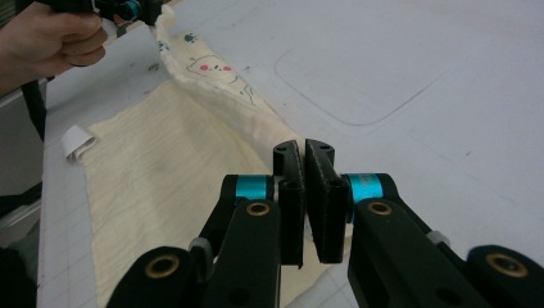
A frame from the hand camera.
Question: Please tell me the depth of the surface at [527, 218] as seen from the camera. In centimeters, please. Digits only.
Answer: 14.9

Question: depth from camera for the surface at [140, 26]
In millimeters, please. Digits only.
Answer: 499

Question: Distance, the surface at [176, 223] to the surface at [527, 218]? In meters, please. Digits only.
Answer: 0.223

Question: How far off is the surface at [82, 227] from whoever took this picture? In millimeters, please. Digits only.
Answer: 245

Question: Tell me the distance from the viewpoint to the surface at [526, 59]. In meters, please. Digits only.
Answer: 0.209

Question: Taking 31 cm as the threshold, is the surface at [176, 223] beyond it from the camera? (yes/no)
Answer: no

